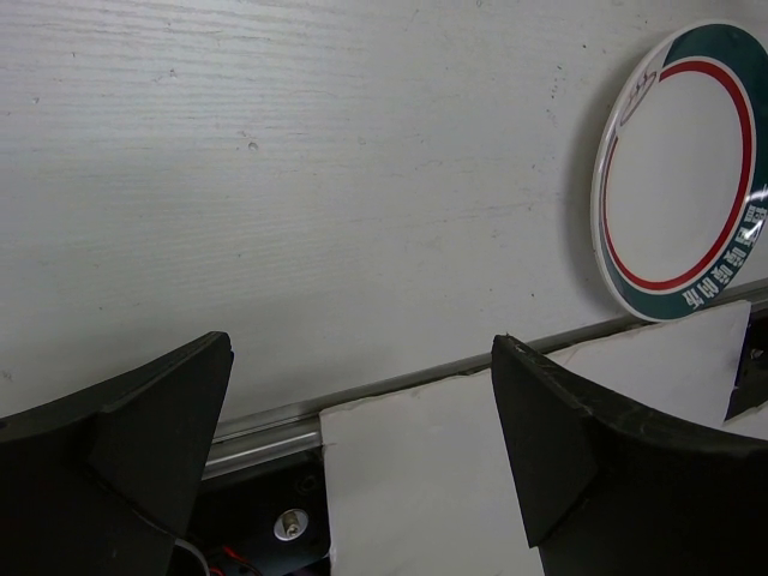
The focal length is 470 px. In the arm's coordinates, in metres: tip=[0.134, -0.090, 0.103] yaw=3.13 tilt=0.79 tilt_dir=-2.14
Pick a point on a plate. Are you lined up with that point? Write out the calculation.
Plate: pixel (681, 168)
Spot straight below the gripper: (277, 287)
Offset right in the image ≈ 0.299 m
Offset up in the image ≈ 0.057 m
Image right, in the arm's axes = (cos(yaw), sin(yaw)) = (cos(3.13), sin(3.13)) = (-1.000, 0.012)
Image up, in the arm's axes = (-sin(yaw), cos(yaw)) = (-0.012, -1.000)
Move = offset right × image right + offset up × image up = 0.299 × (-1.000, 0.012) + 0.057 × (-0.012, -1.000) = (-0.300, -0.053) m
Goal = tip + move = (0.134, -0.090) + (-0.300, -0.053) = (-0.166, -0.143) m
Length of the move = √((-0.300)² + (-0.053)²) = 0.305 m
Lined up (within 0.02 m)? 0.305 ≥ 0.02, so no
